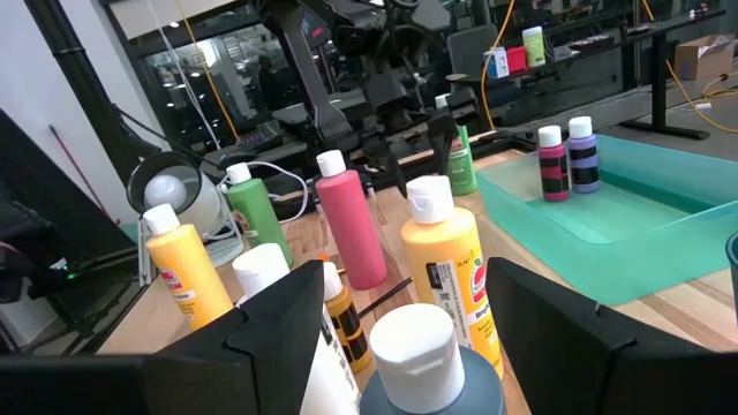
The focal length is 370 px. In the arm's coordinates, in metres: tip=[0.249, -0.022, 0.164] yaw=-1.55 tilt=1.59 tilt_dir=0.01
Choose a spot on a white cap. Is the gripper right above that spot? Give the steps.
White cap: at (413, 344)
Where the gripper would land: (435, 346)
Error right in the image ≈ -0.007 m
Error up in the image ≈ 0.002 m
Image right, in the arm's axes = (cos(yaw), sin(yaw)) = (cos(-1.55), sin(-1.55)) = (0.021, -1.000)
Image up, in the arm's axes = (-sin(yaw), cos(yaw)) = (1.000, 0.021)
Move = error right * image right + error up * image up = -0.007 * (0.021, -1.000) + 0.002 * (1.000, 0.021) = (0.002, 0.007) m
Target = tip + move = (0.249, -0.022) + (0.002, 0.007) = (0.251, -0.015) m
Length of the move = sqrt(0.002^2 + 0.007^2) = 0.007 m
Lined up (within 0.02 m)? 0.007 < 0.02, so yes
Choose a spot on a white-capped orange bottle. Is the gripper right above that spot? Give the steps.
White-capped orange bottle: at (439, 234)
Where the gripper would land: (435, 346)
Error right in the image ≈ 0.015 m
Error up in the image ≈ 0.111 m
Image right, in the arm's axes = (cos(yaw), sin(yaw)) = (cos(-1.55), sin(-1.55)) = (0.021, -1.000)
Image up, in the arm's axes = (-sin(yaw), cos(yaw)) = (1.000, 0.021)
Move = error right * image right + error up * image up = 0.015 * (0.021, -1.000) + 0.111 * (1.000, 0.021) = (0.111, -0.013) m
Target = tip + move = (0.249, -0.022) + (0.111, -0.013) = (0.360, -0.035) m
Length of the move = sqrt(0.111^2 + (-0.013)^2) = 0.112 m
Lined up (within 0.02 m)? 0.112 >= 0.02, so no
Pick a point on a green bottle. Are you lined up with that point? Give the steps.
Green bottle: at (249, 202)
Where the gripper would land: (435, 346)
Error right in the image ≈ -0.205 m
Error up in the image ≈ 0.379 m
Image right, in the arm's axes = (cos(yaw), sin(yaw)) = (cos(-1.55), sin(-1.55)) = (0.021, -1.000)
Image up, in the arm's axes = (-sin(yaw), cos(yaw)) = (1.000, 0.021)
Move = error right * image right + error up * image up = -0.205 * (0.021, -1.000) + 0.379 * (1.000, 0.021) = (0.375, 0.213) m
Target = tip + move = (0.249, -0.022) + (0.375, 0.213) = (0.624, 0.191) m
Length of the move = sqrt(0.375^2 + 0.213^2) = 0.431 m
Lined up (within 0.02 m)? 0.431 >= 0.02, so no
